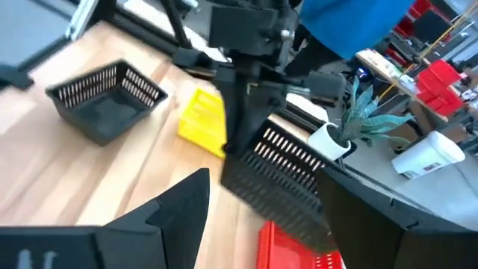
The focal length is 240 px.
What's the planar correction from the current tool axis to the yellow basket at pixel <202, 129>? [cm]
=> Left by 8.1 cm and down by 9.2 cm
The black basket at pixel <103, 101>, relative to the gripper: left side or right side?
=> Left
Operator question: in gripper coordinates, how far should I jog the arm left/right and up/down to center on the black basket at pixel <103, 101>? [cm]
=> Left by 25.8 cm and down by 3.8 cm
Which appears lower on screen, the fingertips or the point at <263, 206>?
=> The point at <263, 206>
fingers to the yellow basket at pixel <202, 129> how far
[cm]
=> Around 35.4 cm
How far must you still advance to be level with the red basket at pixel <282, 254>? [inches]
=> Around 9.3 in
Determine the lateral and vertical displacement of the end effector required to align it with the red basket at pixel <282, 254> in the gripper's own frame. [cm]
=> Right by 6.7 cm and down by 29.5 cm
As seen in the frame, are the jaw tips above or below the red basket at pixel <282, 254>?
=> Above
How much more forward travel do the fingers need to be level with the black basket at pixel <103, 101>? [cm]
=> Around 33.5 cm
